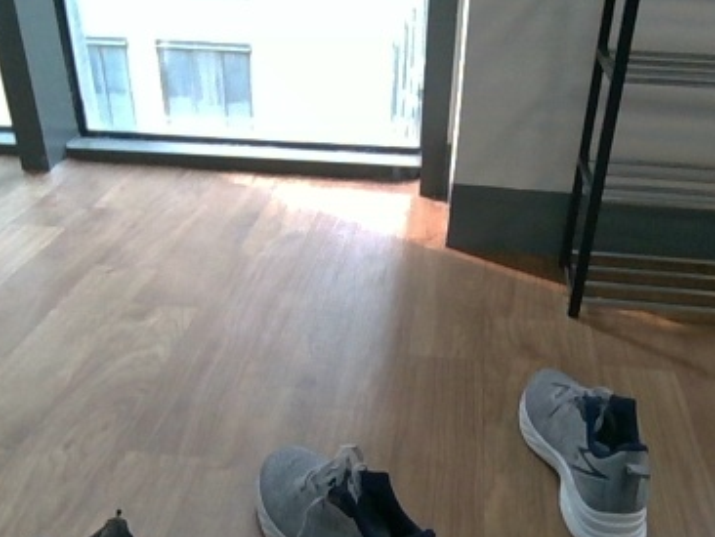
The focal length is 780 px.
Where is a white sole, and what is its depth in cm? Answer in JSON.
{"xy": [602, 530], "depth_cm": 77.2}
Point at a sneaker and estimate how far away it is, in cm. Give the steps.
Position in the image: (585, 430)
Opposite edges: (553, 466), (645, 445)
Apparent span = √((645 - 553)² + (466 - 445)²) = 94 px
Real span ≈ 9.9 cm
Depth = focal length × real span / apparent span = 780 × 9.9 / 94 = 82.1 cm
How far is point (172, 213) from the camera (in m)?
1.57
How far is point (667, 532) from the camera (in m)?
0.81
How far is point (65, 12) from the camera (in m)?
1.71
